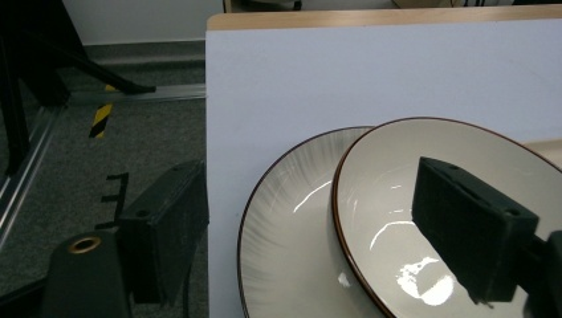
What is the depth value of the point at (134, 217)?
about 6.3 cm
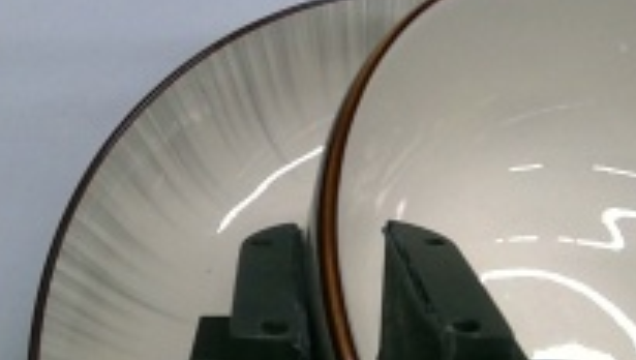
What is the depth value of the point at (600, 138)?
about 14.7 cm
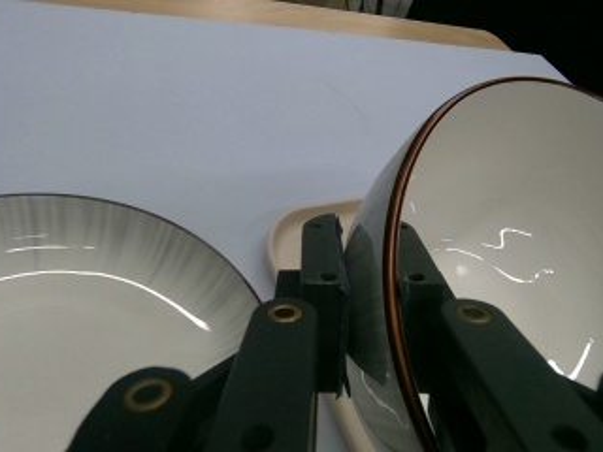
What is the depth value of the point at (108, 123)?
about 25.6 cm
